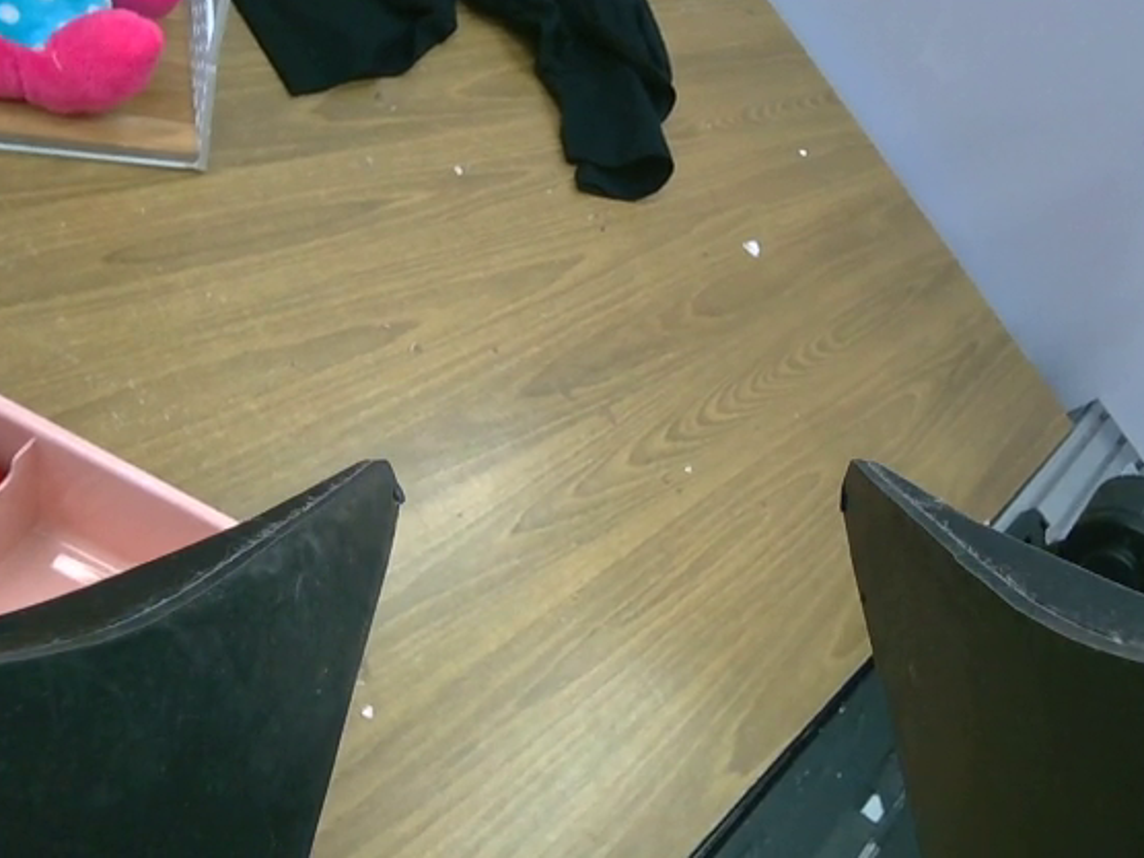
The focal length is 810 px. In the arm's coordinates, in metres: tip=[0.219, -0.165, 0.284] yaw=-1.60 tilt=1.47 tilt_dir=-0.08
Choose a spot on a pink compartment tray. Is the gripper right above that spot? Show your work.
Pink compartment tray: at (75, 517)
Going straight down, the gripper lands at: (326, 716)
Gap right in the picture ≈ -0.113 m
Gap up in the picture ≈ 0.057 m
Picture right, in the arm's axes = (cos(yaw), sin(yaw)) = (cos(-1.60), sin(-1.60)) = (-0.029, -1.000)
Picture up, in the arm's axes = (-sin(yaw), cos(yaw)) = (1.000, -0.029)
Move = gap right × picture right + gap up × picture up = -0.113 × (-0.029, -1.000) + 0.057 × (1.000, -0.029) = (0.060, 0.111) m
Target = tip + move = (0.219, -0.165) + (0.060, 0.111) = (0.279, -0.054) m
Distance to move = √(0.060² + 0.111²) = 0.126 m
Lined up (within 0.02 m)? 0.126 ≥ 0.02, so no
